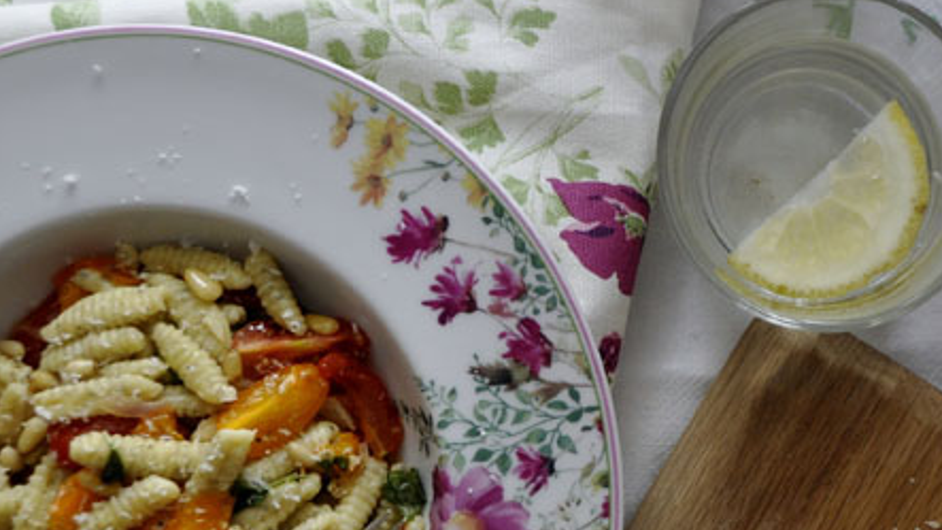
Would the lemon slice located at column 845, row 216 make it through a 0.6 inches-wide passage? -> No.
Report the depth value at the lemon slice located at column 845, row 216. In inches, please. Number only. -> 16.1
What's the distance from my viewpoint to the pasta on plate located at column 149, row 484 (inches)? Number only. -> 14.4
